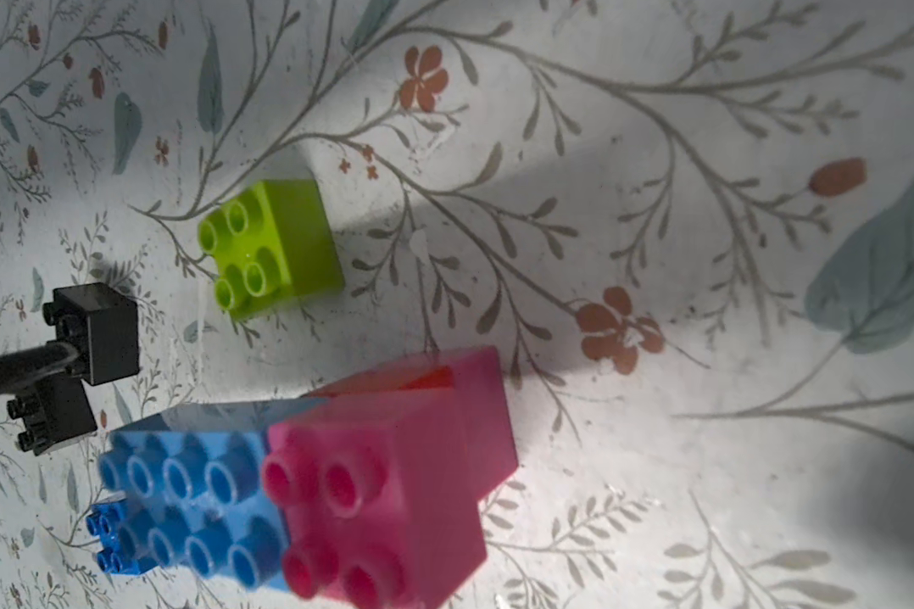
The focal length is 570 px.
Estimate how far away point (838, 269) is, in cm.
10.2
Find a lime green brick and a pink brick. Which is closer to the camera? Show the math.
Lime green brick: at (269, 241), depth: about 15.8 cm
Pink brick: at (370, 482), depth: about 9.2 cm
Comparison: 9.2 < 15.8
Closer to the camera: pink brick
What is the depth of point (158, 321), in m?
0.235
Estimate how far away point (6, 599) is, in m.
0.429
